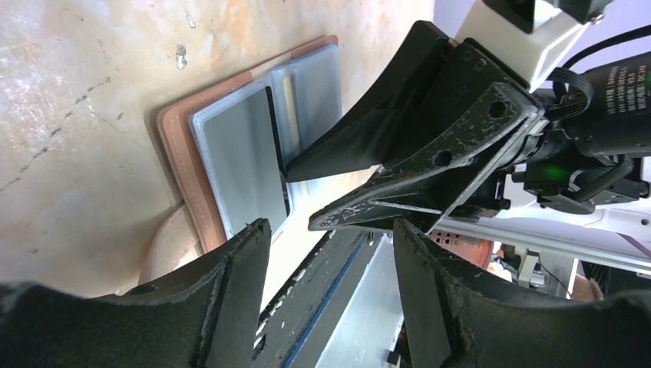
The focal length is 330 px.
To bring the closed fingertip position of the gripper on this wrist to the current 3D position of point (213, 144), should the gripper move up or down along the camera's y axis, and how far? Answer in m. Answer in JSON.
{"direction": "up", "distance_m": 0.036}

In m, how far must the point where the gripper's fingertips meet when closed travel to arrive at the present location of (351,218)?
0.04

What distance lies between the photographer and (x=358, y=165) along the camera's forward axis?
23.2cm

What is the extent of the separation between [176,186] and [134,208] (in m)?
0.02

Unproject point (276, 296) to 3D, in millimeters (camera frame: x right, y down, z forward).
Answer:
(-40, 82, 240)

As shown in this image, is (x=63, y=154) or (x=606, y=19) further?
(x=606, y=19)

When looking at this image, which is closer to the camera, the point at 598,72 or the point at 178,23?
the point at 178,23

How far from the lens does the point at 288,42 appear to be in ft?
0.65

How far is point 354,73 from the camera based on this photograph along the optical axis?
30.2 cm

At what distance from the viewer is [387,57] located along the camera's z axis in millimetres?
388

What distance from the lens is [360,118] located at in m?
0.20

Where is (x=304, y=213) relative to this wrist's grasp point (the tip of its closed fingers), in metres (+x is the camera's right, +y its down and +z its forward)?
(-0.021, 0.003, 0.107)

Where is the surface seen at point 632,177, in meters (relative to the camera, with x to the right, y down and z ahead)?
(0.240, -0.005, 0.260)

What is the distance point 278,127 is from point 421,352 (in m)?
0.13

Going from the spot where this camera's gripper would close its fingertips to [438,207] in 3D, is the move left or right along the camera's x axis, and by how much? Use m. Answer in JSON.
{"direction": "right", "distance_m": 0.064}

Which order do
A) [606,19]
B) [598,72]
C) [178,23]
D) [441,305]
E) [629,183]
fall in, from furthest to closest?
[606,19] > [629,183] > [598,72] > [178,23] > [441,305]

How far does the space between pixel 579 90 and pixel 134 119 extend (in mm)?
231

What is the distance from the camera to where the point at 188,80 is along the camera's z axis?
136 mm

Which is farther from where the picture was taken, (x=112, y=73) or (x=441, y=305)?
(x=112, y=73)

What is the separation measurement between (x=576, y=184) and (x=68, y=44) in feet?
1.04

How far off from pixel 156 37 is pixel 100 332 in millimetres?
110

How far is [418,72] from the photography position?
19.0 centimetres

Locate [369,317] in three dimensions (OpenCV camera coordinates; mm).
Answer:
(60, 209, 516)

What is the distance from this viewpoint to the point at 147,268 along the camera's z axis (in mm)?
132

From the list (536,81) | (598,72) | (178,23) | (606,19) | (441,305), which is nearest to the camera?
(441,305)

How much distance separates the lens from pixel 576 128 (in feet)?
0.66

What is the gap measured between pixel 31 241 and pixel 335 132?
14.5cm
